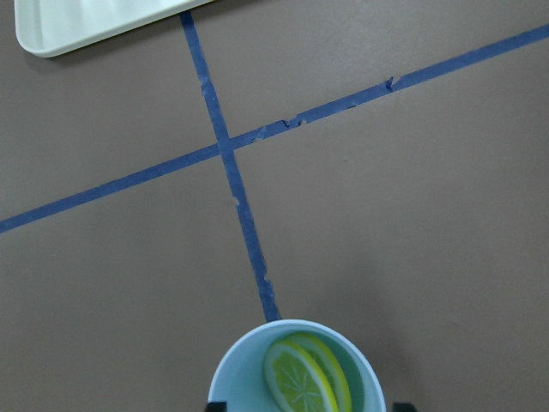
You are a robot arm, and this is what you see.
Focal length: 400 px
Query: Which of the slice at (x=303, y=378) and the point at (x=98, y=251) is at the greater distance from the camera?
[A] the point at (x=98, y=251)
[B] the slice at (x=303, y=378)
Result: A
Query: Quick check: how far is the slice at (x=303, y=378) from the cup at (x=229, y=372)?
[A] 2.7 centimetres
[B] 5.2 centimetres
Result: B
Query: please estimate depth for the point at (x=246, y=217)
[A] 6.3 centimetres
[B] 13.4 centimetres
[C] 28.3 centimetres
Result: C
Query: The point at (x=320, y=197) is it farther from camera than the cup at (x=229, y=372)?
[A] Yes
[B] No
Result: A
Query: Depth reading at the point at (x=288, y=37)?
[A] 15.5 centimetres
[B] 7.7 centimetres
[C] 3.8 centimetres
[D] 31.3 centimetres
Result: D
